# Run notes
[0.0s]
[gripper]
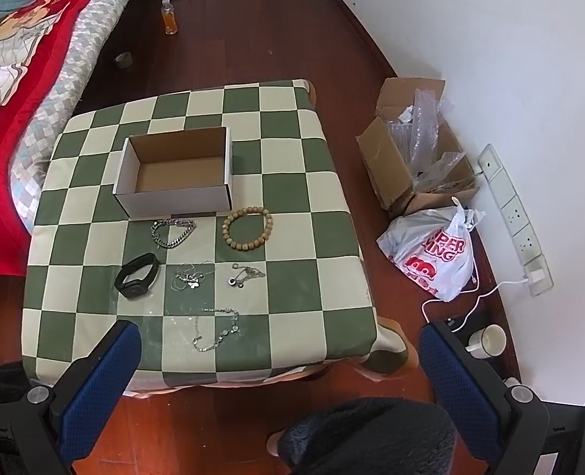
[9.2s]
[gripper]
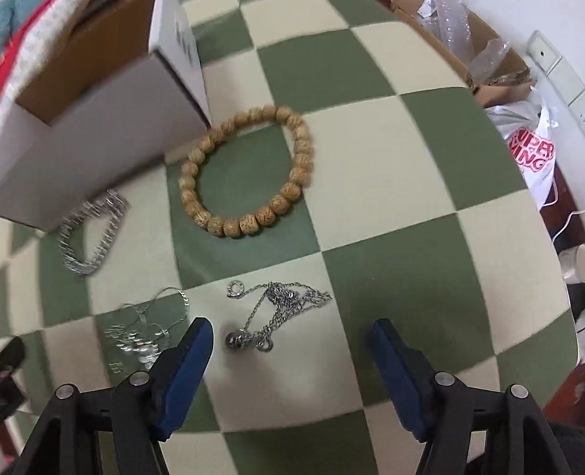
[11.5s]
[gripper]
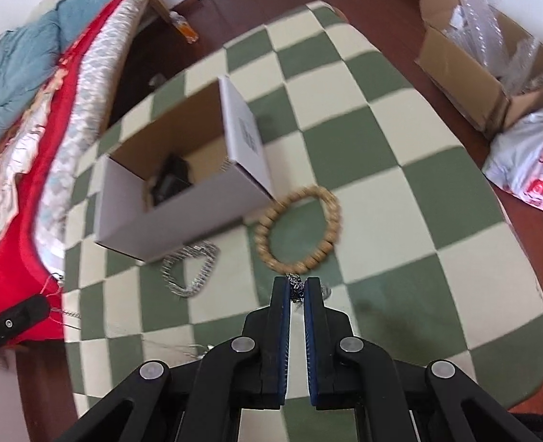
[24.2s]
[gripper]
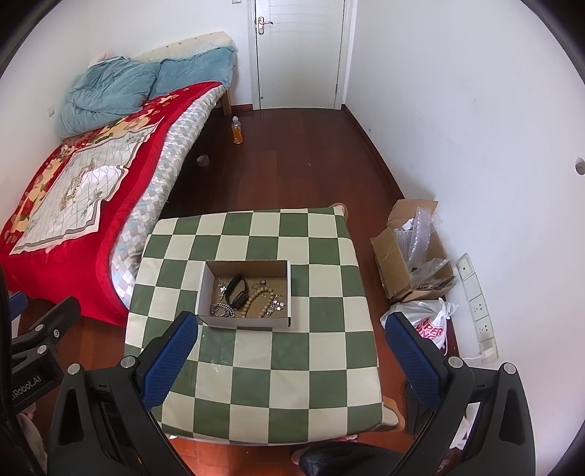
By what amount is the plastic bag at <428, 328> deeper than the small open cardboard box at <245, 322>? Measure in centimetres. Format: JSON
{"result_cm": 22.6}

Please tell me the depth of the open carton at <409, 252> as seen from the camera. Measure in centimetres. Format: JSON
{"result_cm": 90.9}

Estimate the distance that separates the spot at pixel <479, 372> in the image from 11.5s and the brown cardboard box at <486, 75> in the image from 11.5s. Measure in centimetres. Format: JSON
{"result_cm": 59.1}

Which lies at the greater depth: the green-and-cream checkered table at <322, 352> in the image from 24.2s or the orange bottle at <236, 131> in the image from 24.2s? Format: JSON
{"result": "orange bottle"}

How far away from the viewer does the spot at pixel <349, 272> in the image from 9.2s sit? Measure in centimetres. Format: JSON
{"result_cm": 12.5}

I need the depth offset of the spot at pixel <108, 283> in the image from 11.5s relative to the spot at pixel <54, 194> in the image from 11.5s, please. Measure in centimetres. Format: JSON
{"result_cm": -16.2}

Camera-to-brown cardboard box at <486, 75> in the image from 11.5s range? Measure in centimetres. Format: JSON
{"result_cm": 44.4}

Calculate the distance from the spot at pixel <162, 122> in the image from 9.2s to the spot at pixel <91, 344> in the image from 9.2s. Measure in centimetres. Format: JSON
{"result_cm": 14.5}

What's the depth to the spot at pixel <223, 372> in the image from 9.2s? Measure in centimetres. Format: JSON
{"result_cm": 12.3}

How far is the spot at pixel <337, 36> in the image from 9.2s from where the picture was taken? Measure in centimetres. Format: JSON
{"result_cm": 16.2}

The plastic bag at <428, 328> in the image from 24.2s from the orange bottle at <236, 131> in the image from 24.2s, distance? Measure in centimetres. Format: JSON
{"result_cm": 167.7}

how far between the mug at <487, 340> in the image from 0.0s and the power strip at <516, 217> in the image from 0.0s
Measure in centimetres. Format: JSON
{"result_cm": 33.6}

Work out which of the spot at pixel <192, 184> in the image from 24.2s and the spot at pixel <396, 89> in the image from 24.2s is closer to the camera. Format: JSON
{"result": "spot at pixel <396, 89> in the image from 24.2s"}

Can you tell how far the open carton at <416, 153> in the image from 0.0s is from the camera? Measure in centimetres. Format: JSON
{"result_cm": 99.9}

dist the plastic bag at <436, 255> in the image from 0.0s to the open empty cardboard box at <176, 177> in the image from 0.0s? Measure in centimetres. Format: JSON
{"result_cm": 63.8}

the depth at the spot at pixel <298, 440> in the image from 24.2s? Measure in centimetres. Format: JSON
{"result_cm": 30.6}

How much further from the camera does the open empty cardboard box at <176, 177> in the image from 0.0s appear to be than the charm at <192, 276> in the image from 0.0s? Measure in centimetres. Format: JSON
{"result_cm": 7.4}

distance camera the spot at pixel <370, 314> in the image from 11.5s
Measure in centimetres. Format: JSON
{"result_cm": 19.9}

